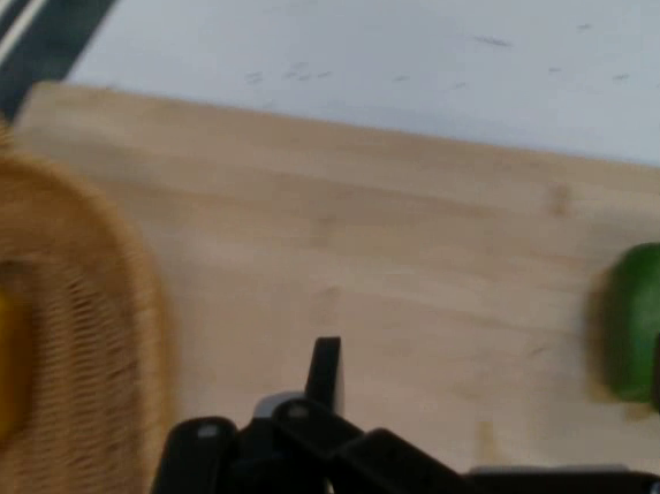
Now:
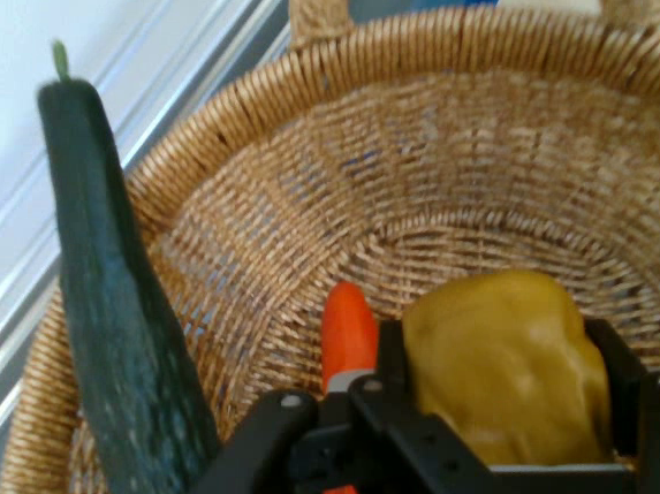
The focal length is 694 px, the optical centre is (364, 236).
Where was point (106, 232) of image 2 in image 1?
out of view
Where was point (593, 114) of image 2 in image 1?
[18, 192]
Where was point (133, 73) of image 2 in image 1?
out of view
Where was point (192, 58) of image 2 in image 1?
out of view
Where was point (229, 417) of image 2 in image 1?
out of view
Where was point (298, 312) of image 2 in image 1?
out of view
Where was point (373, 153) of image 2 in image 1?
out of view
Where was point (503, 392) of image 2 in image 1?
out of view
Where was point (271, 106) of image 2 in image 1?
out of view
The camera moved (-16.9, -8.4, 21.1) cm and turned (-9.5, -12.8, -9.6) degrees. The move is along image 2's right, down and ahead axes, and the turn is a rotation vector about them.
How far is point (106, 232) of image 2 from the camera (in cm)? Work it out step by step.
In image 1: out of view, so can't triangulate
Depth ≈ 19.6 cm
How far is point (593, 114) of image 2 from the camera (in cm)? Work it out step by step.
In image 1: (18, 192)
Lens distortion: small
Without the rotation = (18, 192) rotated by (9.5, 12.8, 9.6) degrees = (208, 40)
Disparity in x = 208 - 593 = -385 px
Pixels from centre = 208 - 364 = -156 px
Depth = (focal length × move right - pixels from centre × move ahead) / disparity = (694 × (-16.9) - (-156) × 21.1) / (-385) = (-11728.6 - (-3291.6)) / (-385) = -8437 / (-385) = 21.9 cm
